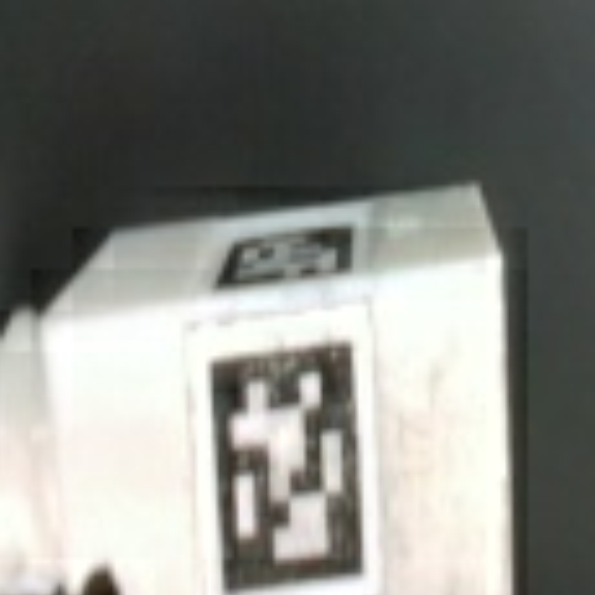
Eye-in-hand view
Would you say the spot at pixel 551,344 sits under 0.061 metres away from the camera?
no

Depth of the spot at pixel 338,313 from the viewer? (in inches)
It's about 4.5 inches away.

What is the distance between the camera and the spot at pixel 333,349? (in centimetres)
About 11.5 centimetres.

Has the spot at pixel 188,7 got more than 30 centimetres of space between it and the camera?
no

